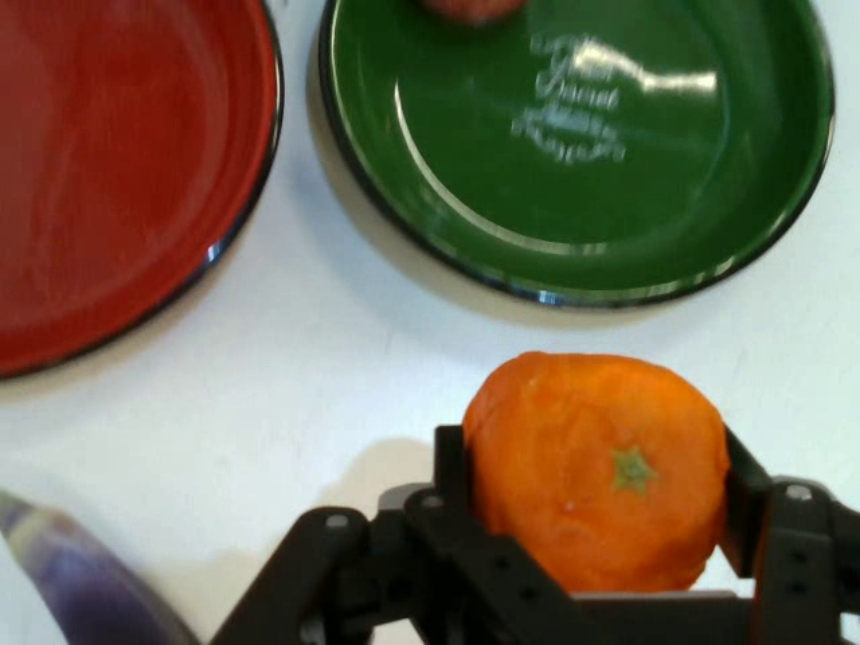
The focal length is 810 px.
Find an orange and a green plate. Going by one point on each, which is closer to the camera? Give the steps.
Orange: pixel (594, 469), depth ≈ 14.8 cm
Green plate: pixel (699, 203), depth ≈ 37.2 cm
Depths: 14.8 < 37.2
Closer: orange
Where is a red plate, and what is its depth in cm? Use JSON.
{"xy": [121, 175], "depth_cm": 34.8}
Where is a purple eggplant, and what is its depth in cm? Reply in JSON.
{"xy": [75, 585], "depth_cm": 28.6}
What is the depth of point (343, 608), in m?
0.127
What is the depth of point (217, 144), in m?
0.351
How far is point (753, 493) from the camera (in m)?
0.145
